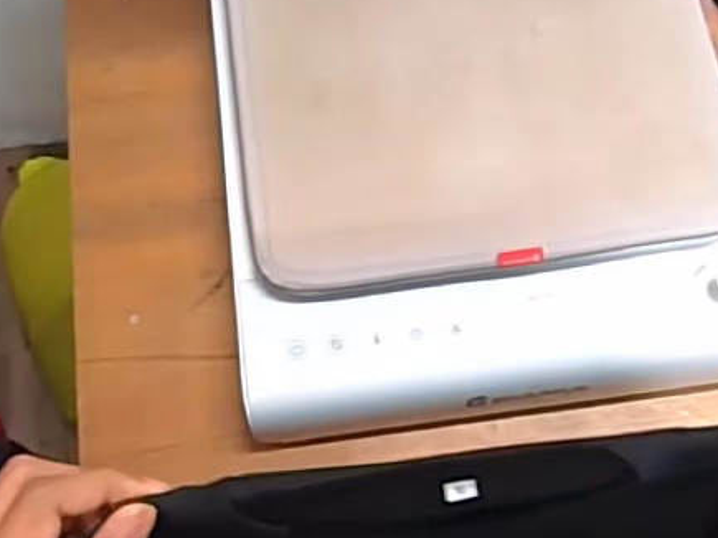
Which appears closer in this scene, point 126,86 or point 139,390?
point 139,390

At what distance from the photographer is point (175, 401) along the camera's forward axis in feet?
2.536

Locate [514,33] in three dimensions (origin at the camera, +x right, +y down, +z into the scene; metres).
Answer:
(0.130, -0.197, 0.769)

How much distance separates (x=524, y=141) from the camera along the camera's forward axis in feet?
2.419

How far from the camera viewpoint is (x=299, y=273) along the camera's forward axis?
27.71 inches

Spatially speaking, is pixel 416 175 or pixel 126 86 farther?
pixel 126 86

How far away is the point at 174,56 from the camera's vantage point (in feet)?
2.890

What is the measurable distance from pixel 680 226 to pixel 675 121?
8.6cm

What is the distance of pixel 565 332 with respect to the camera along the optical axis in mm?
703

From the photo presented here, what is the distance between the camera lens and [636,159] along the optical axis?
2.357ft

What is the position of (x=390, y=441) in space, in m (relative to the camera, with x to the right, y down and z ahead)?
(0.026, 0.142, 0.763)

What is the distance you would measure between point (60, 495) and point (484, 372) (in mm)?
425

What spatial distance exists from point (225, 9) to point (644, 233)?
0.399m

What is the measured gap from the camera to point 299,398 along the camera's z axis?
0.694 m

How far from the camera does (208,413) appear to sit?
2.541 feet

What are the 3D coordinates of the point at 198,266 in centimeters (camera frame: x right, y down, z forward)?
(-13.9, -0.2, 80.8)

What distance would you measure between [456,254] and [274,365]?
16.2 centimetres

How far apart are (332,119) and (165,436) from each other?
0.963 feet

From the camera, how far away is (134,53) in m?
0.886

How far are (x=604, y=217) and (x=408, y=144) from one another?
16.5cm

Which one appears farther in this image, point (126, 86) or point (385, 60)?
point (126, 86)
